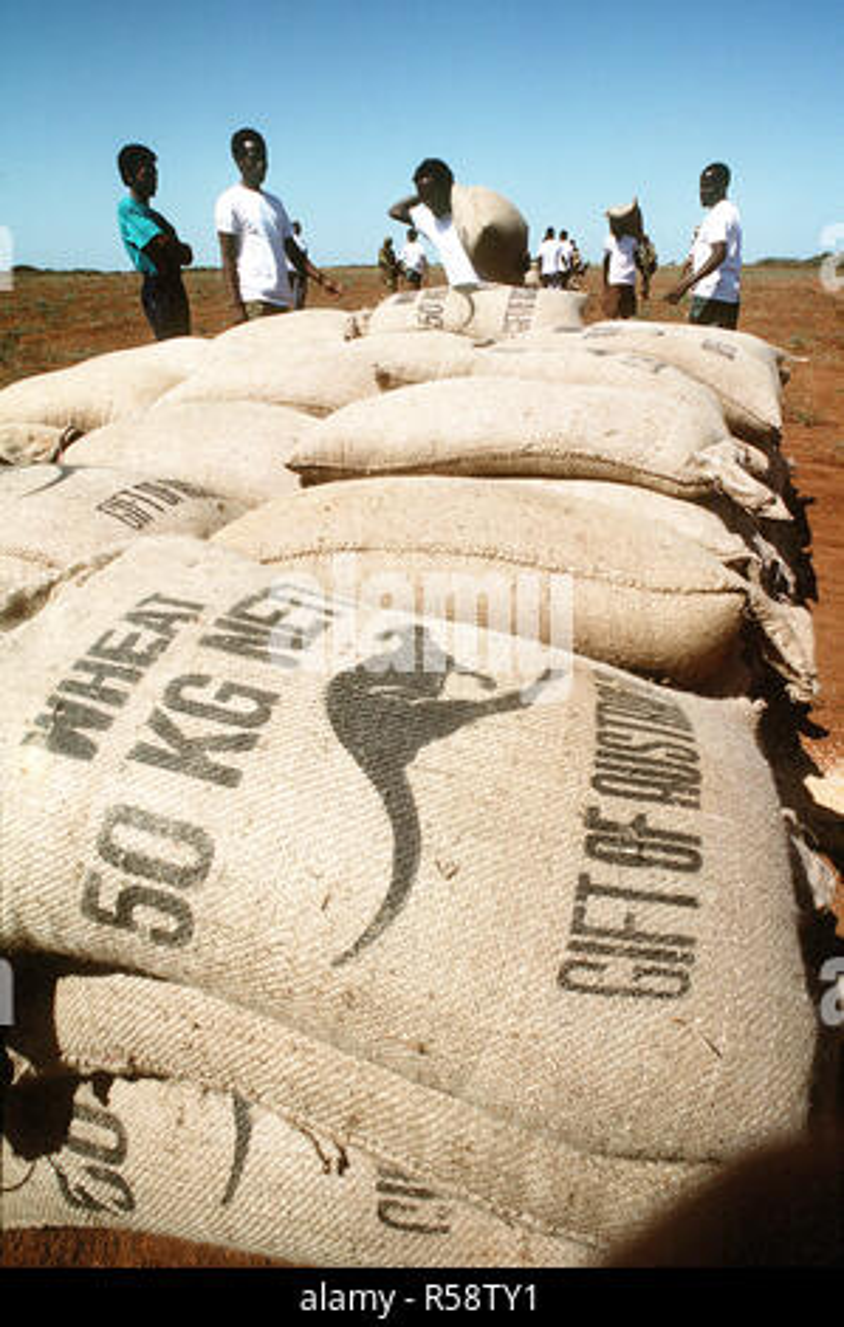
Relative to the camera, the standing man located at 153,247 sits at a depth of 451 cm.
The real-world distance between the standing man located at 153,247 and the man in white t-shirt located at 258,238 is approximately 51 cm.
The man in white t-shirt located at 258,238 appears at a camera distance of 466 cm.
